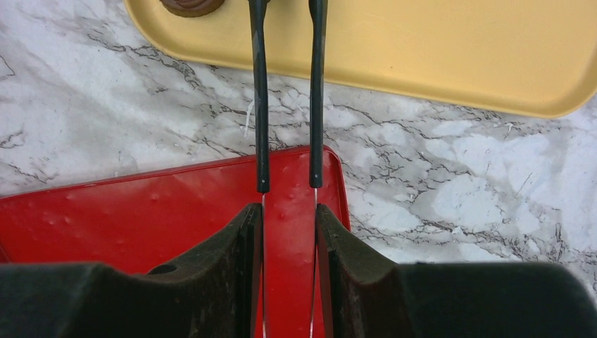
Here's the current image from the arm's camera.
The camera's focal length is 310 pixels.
- For alignment with the yellow tray at <492, 54>, what lateral step should the arm take? [inches] Positive means right.
= 5.3
- For alignment with the red tray at <127, 221>, what lateral step should the arm take? [inches] Use signs: + is right.
= -4.7
- how far is the red tray at <127, 221> in front of gripper along the direction its pointing
[inches]
= 1.2
- What distance along the pointing axis separates the jaws from the yellow tray at <492, 54>? [inches]
= 4.3
